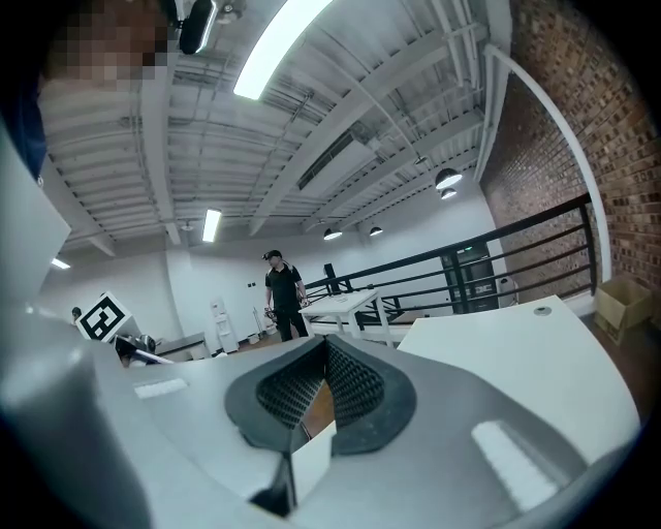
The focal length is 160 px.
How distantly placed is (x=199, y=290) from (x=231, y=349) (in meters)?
1.426

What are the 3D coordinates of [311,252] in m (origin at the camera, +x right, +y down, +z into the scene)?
(-0.535, -0.253, 4.654)

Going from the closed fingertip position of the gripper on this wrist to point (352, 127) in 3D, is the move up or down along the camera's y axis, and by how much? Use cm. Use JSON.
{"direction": "up", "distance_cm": 182.9}

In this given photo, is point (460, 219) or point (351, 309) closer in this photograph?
point (351, 309)

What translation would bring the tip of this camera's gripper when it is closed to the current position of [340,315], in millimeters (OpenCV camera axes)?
(99, 401, 1149)

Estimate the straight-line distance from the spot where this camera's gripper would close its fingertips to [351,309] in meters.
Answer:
1.181

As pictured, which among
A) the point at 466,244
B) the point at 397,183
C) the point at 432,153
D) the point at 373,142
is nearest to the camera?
the point at 466,244

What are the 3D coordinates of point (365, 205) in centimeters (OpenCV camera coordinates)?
(113.5, -177.2, 472.5)

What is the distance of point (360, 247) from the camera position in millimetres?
6036

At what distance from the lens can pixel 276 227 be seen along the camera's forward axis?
413.5cm

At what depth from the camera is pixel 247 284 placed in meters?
3.414

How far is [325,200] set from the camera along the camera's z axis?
12.265ft

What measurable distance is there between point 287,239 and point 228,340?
2905mm

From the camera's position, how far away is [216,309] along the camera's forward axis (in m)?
2.818

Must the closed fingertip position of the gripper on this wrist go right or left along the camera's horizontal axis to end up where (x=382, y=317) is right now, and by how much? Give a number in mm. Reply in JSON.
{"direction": "right", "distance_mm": 559}

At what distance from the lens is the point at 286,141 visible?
5.610ft

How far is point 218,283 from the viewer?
3.023 metres

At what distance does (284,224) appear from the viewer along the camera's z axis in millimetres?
4301

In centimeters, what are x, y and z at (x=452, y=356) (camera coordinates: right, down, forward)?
(33.4, 25.9, 31.7)

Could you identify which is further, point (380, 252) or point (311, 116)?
point (380, 252)

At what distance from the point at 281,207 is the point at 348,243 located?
3.034 m

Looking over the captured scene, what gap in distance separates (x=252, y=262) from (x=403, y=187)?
14.772 ft

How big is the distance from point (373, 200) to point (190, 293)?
211.00 inches

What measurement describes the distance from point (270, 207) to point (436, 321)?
290.6cm

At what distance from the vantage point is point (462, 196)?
371.3cm

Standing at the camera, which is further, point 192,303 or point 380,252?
point 380,252

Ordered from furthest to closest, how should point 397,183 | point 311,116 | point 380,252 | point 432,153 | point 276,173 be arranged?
1. point 380,252
2. point 397,183
3. point 432,153
4. point 276,173
5. point 311,116
